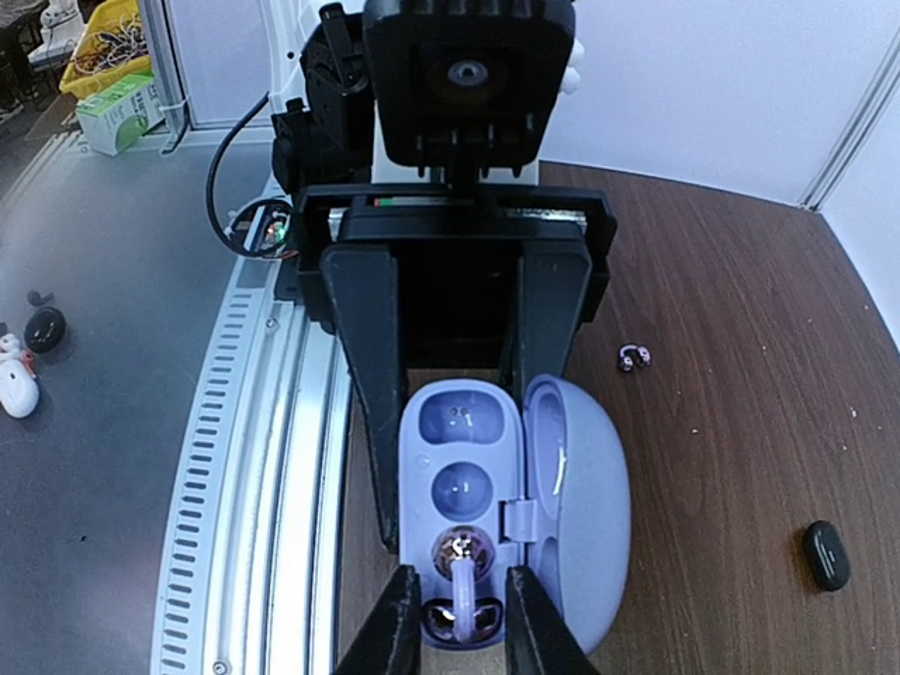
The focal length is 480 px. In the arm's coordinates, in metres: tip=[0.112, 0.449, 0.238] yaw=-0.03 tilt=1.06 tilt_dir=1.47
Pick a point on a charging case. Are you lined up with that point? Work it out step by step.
Charging case: pixel (536, 478)
Where the gripper would land, going straight down: (464, 590)
Offset right in the picture ≈ 0.014 m
Offset up in the picture ≈ 0.022 m
Picture right, in the arm's axes = (cos(yaw), sin(yaw)) = (cos(-0.03), sin(-0.03)) = (1.000, -0.030)
Picture up, in the arm's axes = (-sin(yaw), cos(yaw)) = (0.030, 1.000)
Move = offset right × picture right + offset up × picture up = 0.014 × (1.000, -0.030) + 0.022 × (0.030, 1.000) = (0.015, 0.022) m
Goal = tip + move = (0.112, 0.449) + (0.015, 0.022) = (0.127, 0.471) m
Length of the move = √(0.015² + 0.022²) = 0.027 m
Lined up (within 0.02 m)? 0.027 ≥ 0.02, so no
